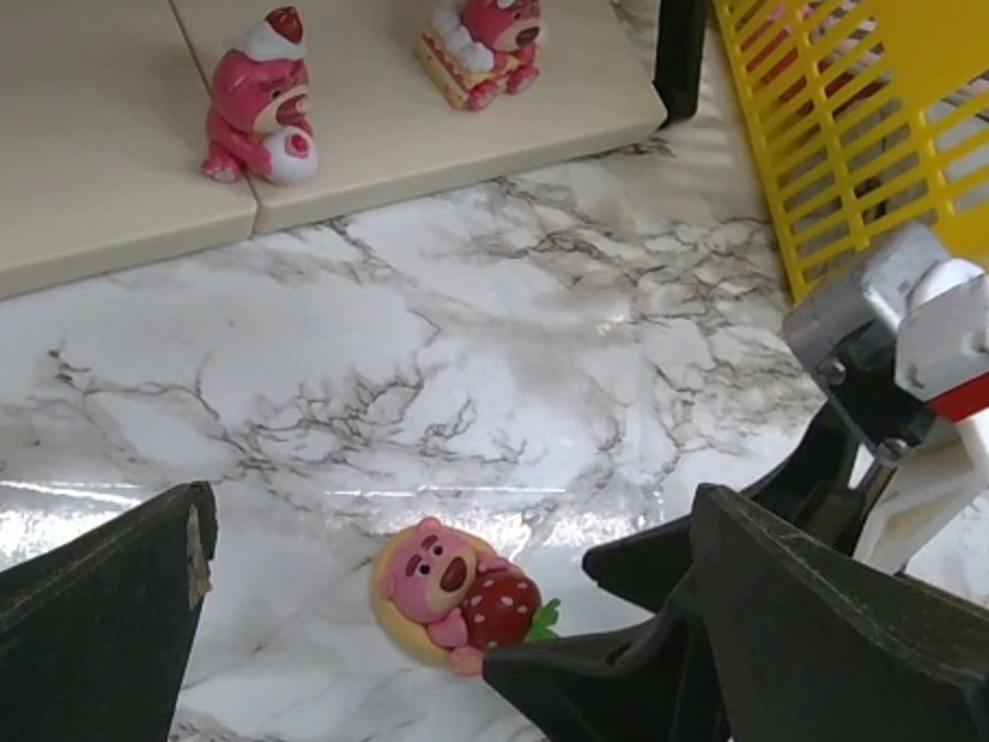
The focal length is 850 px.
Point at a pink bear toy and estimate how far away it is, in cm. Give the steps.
Position in the image: (255, 122)
Edges: (260, 22), (260, 177)
Size in pixels = 177 - 22 = 155 px
Actual size ≈ 5.6 cm
Distance from the camera = focal length · actual size / size in pixels = 850 · 5.6 / 155 = 30.7 cm
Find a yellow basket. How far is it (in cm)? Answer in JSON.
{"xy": [950, 57], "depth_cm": 37.4}
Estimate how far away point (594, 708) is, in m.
0.245
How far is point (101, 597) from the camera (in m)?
0.107
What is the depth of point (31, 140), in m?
0.311
